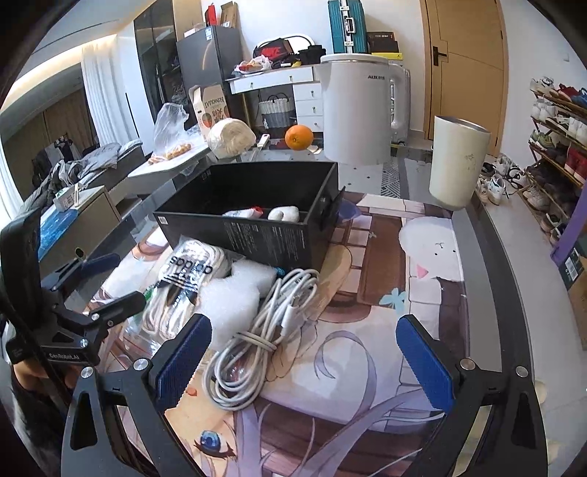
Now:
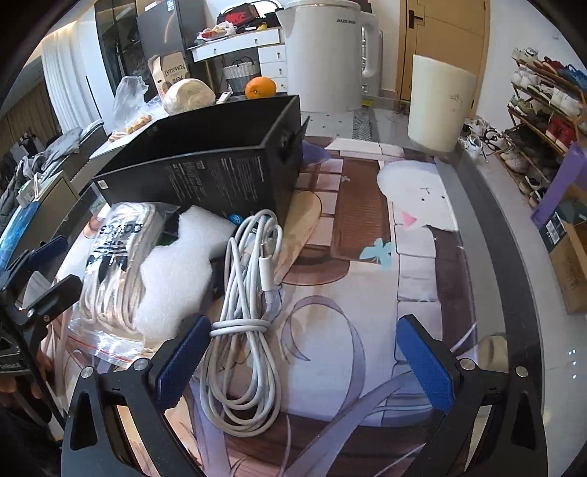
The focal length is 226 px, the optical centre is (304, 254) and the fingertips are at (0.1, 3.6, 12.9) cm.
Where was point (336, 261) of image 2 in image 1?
[360, 305]
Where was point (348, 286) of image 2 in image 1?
[368, 325]
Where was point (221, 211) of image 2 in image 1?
[267, 263]
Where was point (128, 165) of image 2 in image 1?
[191, 212]
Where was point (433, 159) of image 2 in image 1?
[450, 213]
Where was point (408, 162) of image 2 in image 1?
[427, 218]
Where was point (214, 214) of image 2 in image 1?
[263, 266]
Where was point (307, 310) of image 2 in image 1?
[335, 341]
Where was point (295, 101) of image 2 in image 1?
[334, 169]
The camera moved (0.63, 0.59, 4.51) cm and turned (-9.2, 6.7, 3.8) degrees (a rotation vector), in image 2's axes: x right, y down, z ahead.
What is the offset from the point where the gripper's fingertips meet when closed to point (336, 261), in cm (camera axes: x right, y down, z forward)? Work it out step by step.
In image 1: (360, 305)
Lens distortion: small
Corrected for the turn = (360, 305) rotated by (9.2, -6.7, -3.8) degrees = (334, 264)
Shift in y = 264 - 261 = 3 px, too small to triangulate
Depth by eye ~ 15.2 cm
Right of the camera = (x - centre x) * depth / focal length = (336 - 304) * 15.2 / 226 = 2.2 cm
Down from the camera = (y - centre y) * depth / focal length = (261 - 254) * 15.2 / 226 = 0.5 cm
From the fingertips = (right, down, depth) - fingertips = (2.2, 0.5, 15.2) - (0.1, 3.6, 12.9) = (2.1, -3.1, 2.3) cm
Between the fingers? no
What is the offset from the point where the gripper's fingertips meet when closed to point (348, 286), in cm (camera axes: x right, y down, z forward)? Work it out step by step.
In image 1: (368, 325)
Lens distortion: small
Corrected for the turn = (368, 325) rotated by (9.2, -6.7, -3.8) degrees = (342, 282)
Shift in x = 342 - 348 = -6 px, too small to triangulate
Depth by eye ~ 14.0 cm
Right of the camera = (x - centre x) * depth / focal length = (348 - 304) * 14.0 / 226 = 2.7 cm
Down from the camera = (y - centre y) * depth / focal length = (286 - 254) * 14.0 / 226 = 2.0 cm
From the fingertips = (right, down, depth) - fingertips = (2.7, 2.0, 14.0) - (0.1, 3.6, 12.9) = (2.6, -1.6, 1.1) cm
Between the fingers? maybe
